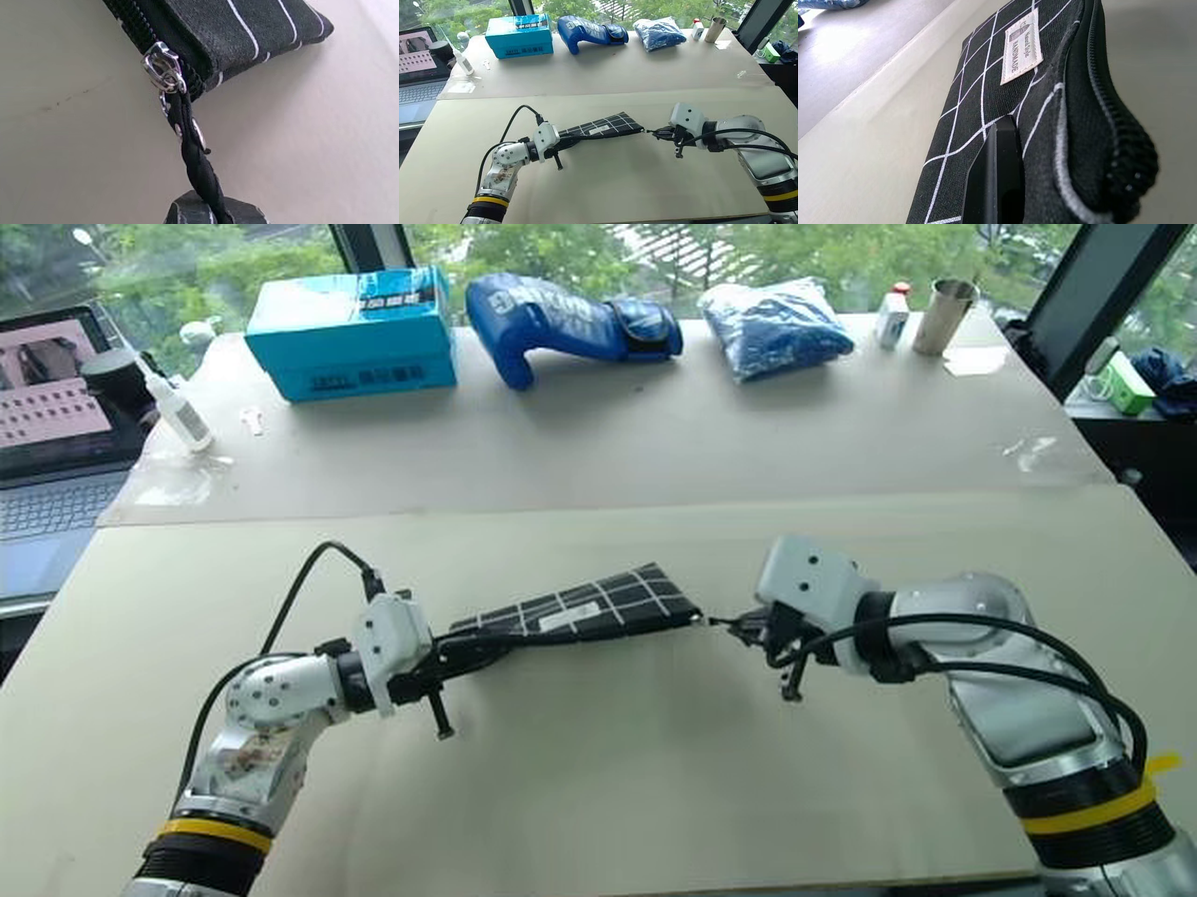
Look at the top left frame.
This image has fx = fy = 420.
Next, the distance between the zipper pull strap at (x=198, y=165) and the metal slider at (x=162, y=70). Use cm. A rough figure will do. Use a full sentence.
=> The segment joining the zipper pull strap at (x=198, y=165) and the metal slider at (x=162, y=70) has a length of 3 cm.
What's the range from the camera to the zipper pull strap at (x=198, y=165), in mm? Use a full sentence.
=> The zipper pull strap at (x=198, y=165) has a depth from the camera of 89 mm.
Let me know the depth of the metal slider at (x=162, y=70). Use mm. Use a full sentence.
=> In this image, the depth of the metal slider at (x=162, y=70) is roughly 100 mm.
